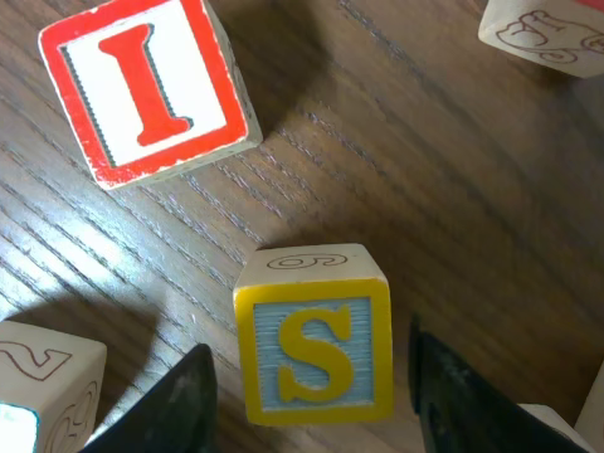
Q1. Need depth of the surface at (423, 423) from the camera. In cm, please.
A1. 8.4 cm

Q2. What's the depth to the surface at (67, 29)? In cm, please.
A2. 6.9 cm

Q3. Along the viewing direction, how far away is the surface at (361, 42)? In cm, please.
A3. 9.8 cm

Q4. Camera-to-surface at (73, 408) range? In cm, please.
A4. 9.7 cm

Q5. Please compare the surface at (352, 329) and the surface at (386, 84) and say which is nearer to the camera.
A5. the surface at (352, 329)

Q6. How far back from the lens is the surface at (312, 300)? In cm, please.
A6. 7.8 cm

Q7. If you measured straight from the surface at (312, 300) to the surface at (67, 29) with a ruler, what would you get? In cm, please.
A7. 6.4 cm

